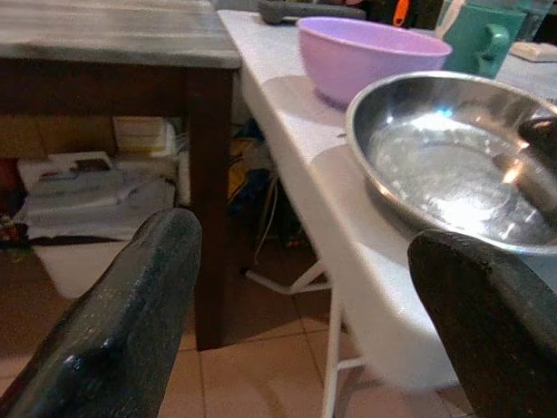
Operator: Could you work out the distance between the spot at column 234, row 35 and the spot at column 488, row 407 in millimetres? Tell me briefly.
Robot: Around 592 millimeters.
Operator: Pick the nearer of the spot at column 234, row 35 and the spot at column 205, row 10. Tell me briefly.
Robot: That would be the spot at column 234, row 35.
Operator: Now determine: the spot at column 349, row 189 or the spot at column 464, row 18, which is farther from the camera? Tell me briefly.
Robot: The spot at column 464, row 18.
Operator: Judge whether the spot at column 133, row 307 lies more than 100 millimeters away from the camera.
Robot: no
